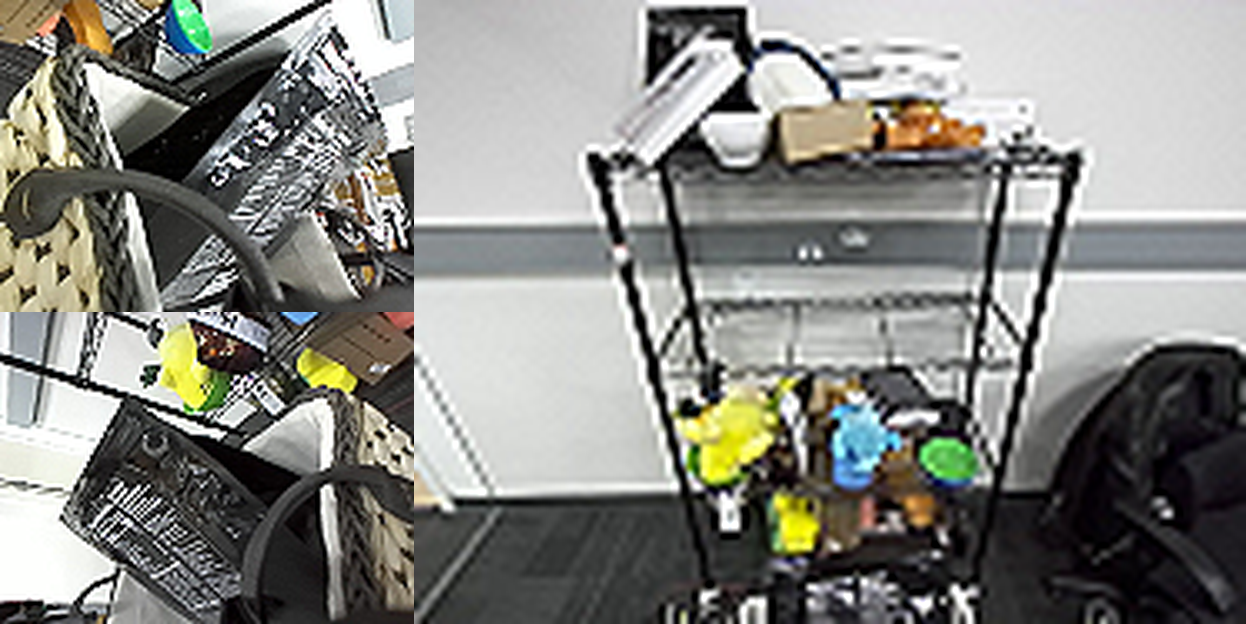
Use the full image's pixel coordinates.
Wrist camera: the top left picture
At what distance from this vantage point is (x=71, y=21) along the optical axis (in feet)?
3.34

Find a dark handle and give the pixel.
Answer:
(130, 187)

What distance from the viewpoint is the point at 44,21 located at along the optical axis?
80.7 centimetres

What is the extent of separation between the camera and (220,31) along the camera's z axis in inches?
50.30

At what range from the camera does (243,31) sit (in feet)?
4.22

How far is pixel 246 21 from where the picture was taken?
4.108ft

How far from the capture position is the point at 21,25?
0.79 meters
